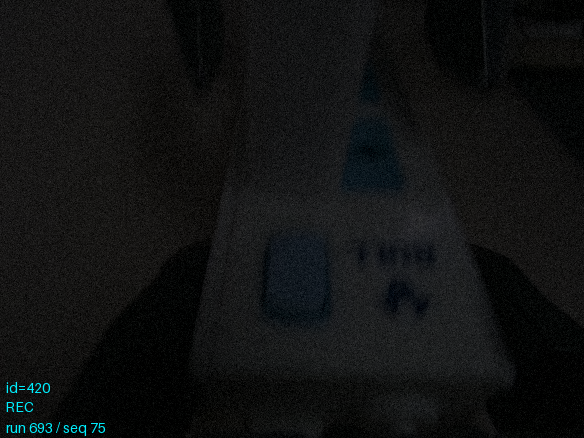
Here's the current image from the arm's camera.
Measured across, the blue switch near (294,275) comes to 1.2 centimetres.
